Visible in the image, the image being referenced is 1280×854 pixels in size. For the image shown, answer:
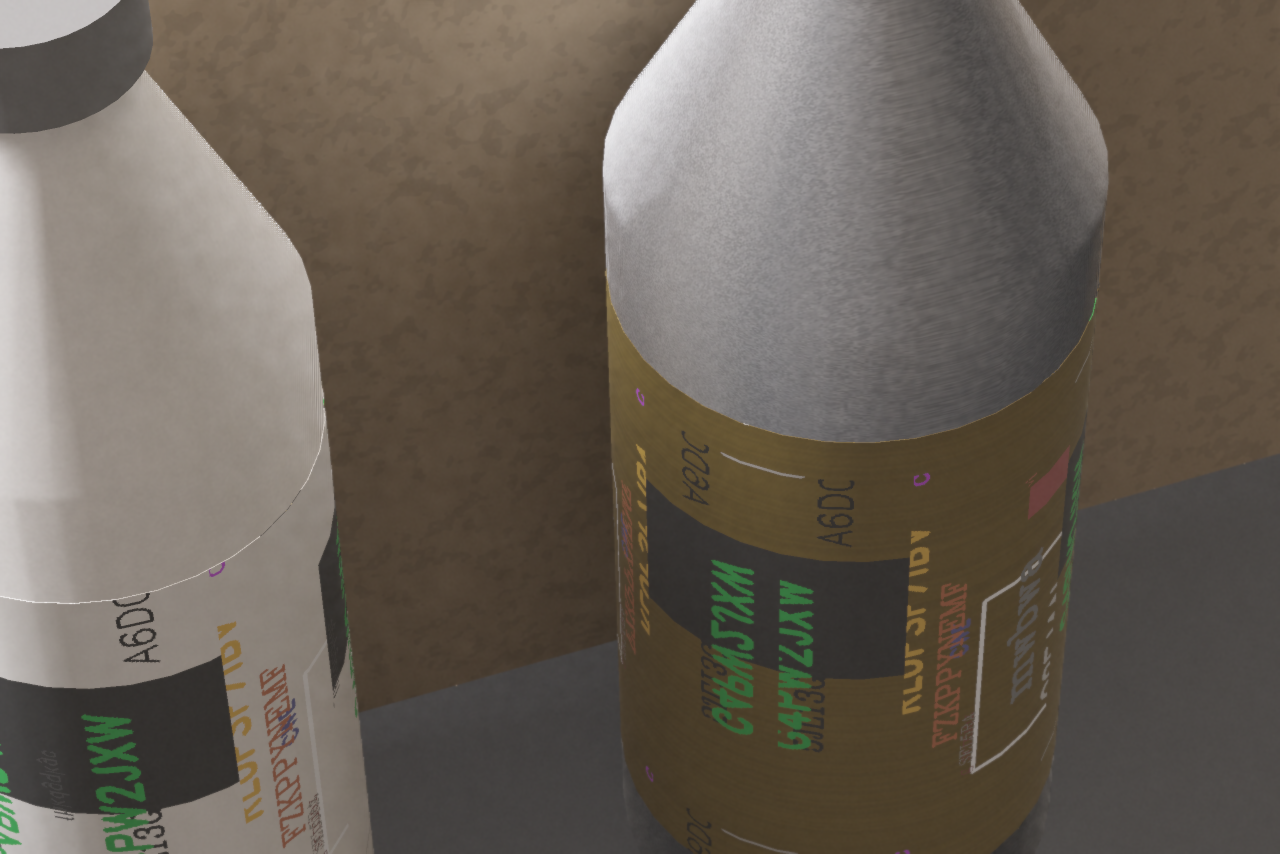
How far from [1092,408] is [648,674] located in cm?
10.6

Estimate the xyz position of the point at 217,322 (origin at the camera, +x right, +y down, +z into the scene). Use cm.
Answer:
(-5.1, -1.3, 47.7)

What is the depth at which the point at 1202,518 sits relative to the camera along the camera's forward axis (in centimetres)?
65.1

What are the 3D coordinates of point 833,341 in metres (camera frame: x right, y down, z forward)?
(0.024, -0.011, 0.495)

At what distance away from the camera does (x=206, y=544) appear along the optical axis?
490mm

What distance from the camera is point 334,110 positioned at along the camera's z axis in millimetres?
534

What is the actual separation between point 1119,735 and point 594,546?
8.8cm

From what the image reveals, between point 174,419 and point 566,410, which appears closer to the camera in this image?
point 174,419

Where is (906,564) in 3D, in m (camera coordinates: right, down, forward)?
(0.036, 0.018, 0.527)

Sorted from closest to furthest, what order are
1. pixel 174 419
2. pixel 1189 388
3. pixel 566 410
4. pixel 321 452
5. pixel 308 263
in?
pixel 174 419 → pixel 321 452 → pixel 308 263 → pixel 566 410 → pixel 1189 388

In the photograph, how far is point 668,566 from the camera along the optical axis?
54.4cm

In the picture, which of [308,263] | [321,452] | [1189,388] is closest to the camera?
[321,452]

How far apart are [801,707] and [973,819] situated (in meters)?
0.042

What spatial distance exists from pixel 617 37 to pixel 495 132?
22mm

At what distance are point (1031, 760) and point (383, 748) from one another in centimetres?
10.6

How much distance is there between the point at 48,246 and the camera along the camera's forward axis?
0.463 meters

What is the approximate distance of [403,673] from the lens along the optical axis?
62.3 cm

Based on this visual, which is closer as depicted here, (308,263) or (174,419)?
(174,419)

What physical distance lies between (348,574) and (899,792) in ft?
0.313

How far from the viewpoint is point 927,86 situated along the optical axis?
1.594 ft

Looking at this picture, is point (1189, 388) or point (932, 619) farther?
point (1189, 388)

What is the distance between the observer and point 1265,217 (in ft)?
2.024

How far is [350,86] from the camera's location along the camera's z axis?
532 millimetres
